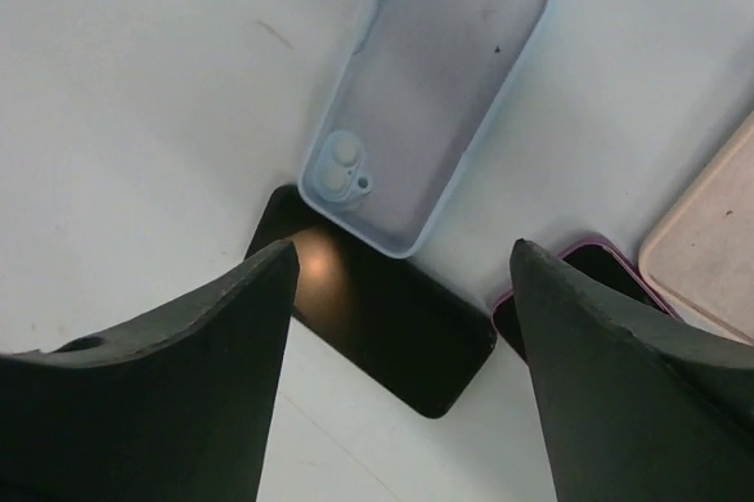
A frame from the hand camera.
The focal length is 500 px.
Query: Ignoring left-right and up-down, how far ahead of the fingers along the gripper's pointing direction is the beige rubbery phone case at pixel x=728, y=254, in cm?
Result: approx. 3.5 cm
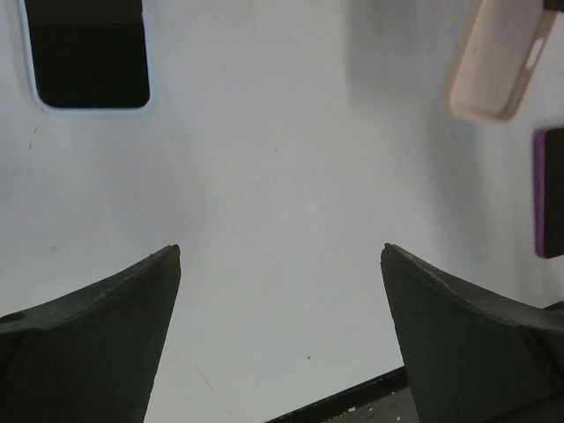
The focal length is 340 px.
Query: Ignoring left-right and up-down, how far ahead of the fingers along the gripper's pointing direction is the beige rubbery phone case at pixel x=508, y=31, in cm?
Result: approx. 15.9 cm
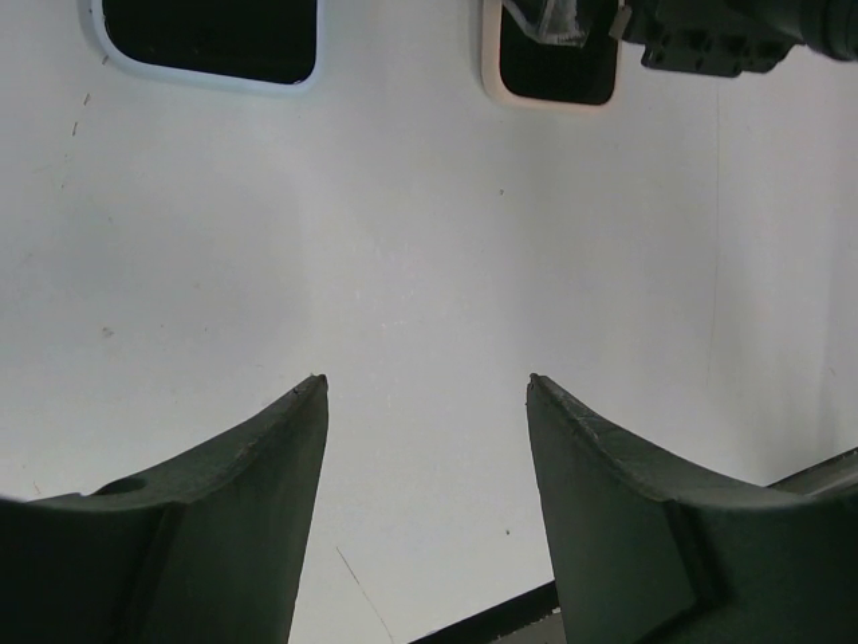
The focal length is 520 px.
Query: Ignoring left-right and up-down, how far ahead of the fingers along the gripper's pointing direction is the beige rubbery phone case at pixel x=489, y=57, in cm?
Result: approx. 16.2 cm
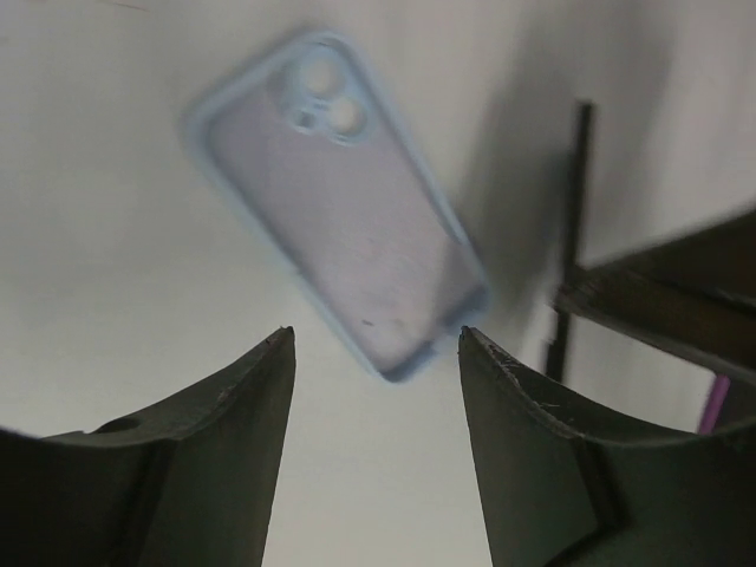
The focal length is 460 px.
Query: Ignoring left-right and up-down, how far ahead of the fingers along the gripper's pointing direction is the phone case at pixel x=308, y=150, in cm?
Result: approx. 8.1 cm
